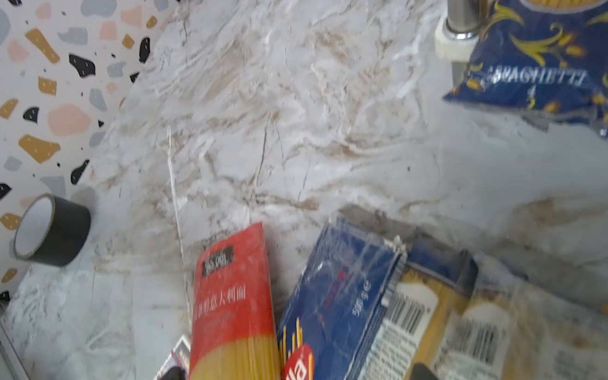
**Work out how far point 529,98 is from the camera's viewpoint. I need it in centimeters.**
17.5 centimeters

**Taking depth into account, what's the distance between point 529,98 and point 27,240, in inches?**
22.4 inches

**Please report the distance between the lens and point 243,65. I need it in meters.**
0.435 meters

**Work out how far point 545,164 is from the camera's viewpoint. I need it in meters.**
0.236 meters

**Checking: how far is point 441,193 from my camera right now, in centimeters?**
25.9 centimeters

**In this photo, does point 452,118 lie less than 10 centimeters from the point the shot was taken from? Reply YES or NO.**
NO

